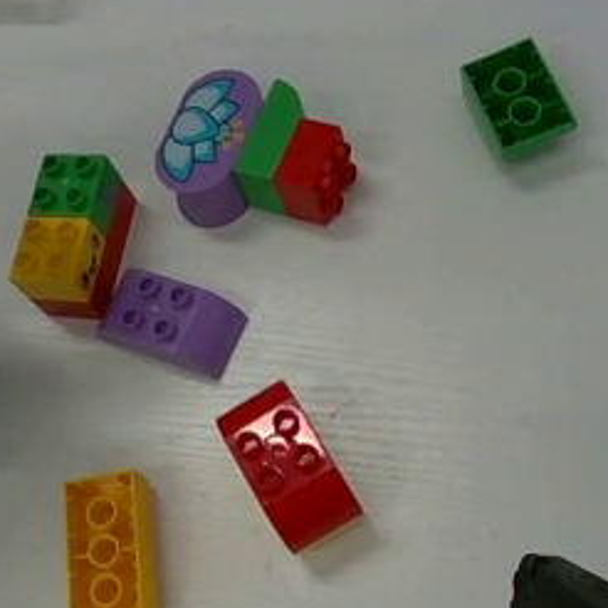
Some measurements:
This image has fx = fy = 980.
Packing a shelf left to right in the order shown in the photo, does the green brick seen at column 517, row 107 go in after or before the orange-yellow brick seen at column 112, row 547? After.
Hooking the orange-yellow brick seen at column 112, row 547 and towing it leftward across the picture would take it which way, away from the centre or toward the centre? Away from the centre.
If the small purple brick seen at column 171, row 320 and the green brick seen at column 517, row 107 traded places in a tray, with the small purple brick seen at column 171, row 320 moving to where the green brick seen at column 517, row 107 is, which way in the image would the small purple brick seen at column 171, row 320 move, left or right? Right.
